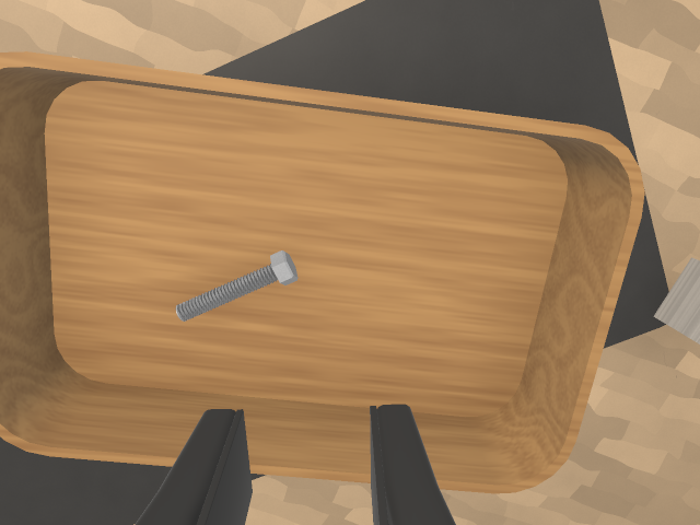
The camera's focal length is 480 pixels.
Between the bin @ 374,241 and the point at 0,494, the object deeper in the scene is the point at 0,494.
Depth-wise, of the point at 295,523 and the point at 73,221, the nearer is the point at 73,221.
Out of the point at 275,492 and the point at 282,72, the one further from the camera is the point at 275,492.
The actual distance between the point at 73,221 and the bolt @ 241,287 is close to 9.3 cm.
